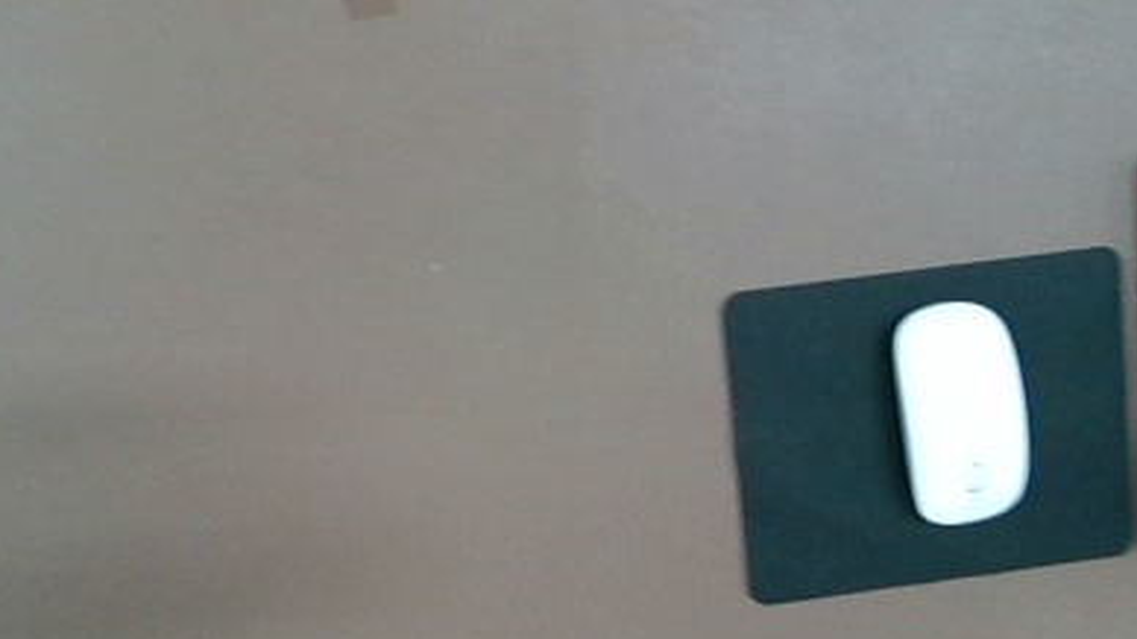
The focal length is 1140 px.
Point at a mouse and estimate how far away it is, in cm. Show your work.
Pixel: (965, 417)
Edge pixels: (948, 304), (977, 519)
Apparent span = √((977 − 948)² + (519 − 304)²) = 217 px
Physical span ≈ 11.1 cm
Distance from the camera = focal length × physical span / apparent span = 1140 × 11.1 / 217 = 58.3 cm
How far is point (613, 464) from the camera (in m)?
0.571
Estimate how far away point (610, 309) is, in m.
0.561
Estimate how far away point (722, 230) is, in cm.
55.9
